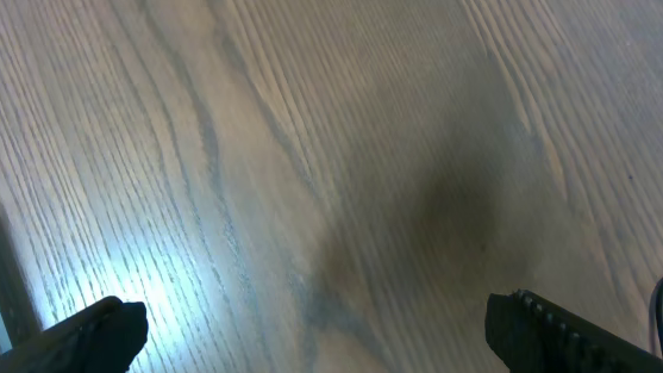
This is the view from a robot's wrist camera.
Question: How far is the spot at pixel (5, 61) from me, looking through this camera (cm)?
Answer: roughly 26.2 centimeters

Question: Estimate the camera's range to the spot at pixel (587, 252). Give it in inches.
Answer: roughly 12.1 inches

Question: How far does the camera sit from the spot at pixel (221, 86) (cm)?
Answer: roughly 28.4 centimeters

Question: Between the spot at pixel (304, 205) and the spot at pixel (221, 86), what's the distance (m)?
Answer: roughly 0.108 meters

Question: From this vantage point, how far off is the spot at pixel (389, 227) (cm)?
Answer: roughly 28.5 centimeters

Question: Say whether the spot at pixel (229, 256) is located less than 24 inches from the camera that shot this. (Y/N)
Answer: Y

